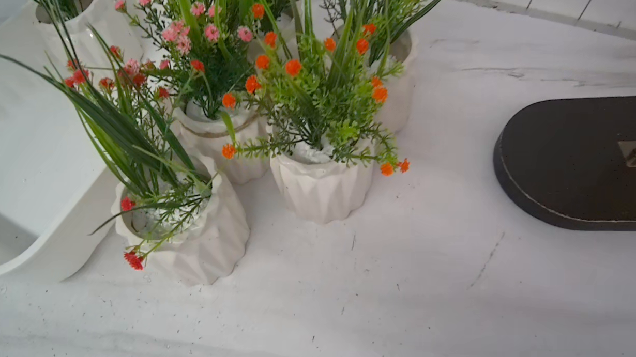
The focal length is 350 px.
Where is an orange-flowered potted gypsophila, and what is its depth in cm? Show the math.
Location: (317, 95)
Opposite edges: (259, 56), (395, 170)
Size in the image = sqrt((395 - 259)^2 + (170 - 56)^2) = 177 px
True size ≈ 10.2 cm
Depth = focal length * true size / size in the image = 350 * 10.2 / 177 = 20.2 cm
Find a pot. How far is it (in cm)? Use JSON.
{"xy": [199, 257], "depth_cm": 26.7}
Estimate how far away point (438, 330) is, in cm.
27.0
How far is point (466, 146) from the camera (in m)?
0.34
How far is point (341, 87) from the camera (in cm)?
22.0
